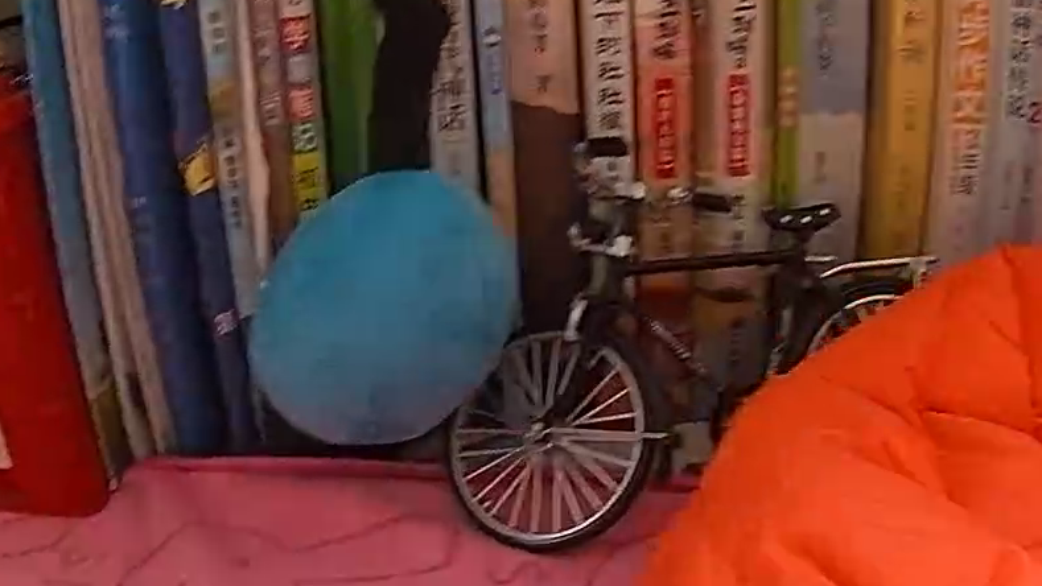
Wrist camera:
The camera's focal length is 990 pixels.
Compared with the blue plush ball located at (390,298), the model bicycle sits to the right in the photo.
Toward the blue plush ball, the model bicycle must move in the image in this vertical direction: up.
